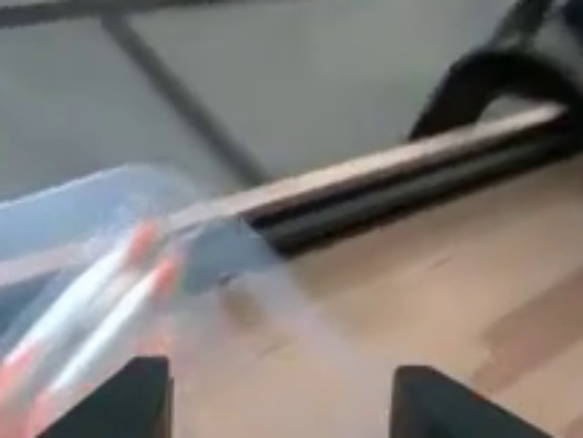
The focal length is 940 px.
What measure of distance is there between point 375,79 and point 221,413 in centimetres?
207.5

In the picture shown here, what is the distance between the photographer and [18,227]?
0.284 metres

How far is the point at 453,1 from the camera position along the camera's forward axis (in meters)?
2.882

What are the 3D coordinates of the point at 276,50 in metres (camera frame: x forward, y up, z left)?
(2.306, 0.407, 0.042)

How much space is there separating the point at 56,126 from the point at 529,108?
1.360 meters

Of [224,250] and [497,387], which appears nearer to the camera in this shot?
[224,250]

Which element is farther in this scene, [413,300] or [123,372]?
[413,300]

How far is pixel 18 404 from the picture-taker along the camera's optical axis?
0.260 metres

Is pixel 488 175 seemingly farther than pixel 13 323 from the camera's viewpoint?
Yes

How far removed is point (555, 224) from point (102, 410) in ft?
1.517

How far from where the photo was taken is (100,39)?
6.789 ft

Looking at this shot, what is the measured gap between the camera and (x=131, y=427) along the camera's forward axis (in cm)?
8.4

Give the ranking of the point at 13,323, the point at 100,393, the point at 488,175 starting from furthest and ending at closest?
1. the point at 488,175
2. the point at 13,323
3. the point at 100,393

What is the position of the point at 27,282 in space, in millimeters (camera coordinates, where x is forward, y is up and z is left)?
(294, -20, 85)

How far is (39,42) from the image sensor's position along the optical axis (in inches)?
77.92

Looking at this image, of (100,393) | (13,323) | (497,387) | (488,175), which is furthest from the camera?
(488,175)

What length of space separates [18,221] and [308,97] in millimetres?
1946

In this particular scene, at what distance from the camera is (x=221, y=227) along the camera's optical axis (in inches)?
11.87

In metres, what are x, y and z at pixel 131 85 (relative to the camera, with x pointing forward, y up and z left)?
(1.982, 0.282, 0.342)

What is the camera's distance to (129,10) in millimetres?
2202

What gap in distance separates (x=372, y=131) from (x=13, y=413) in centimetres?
197.4

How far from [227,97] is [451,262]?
165.9cm

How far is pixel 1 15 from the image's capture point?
200.3cm
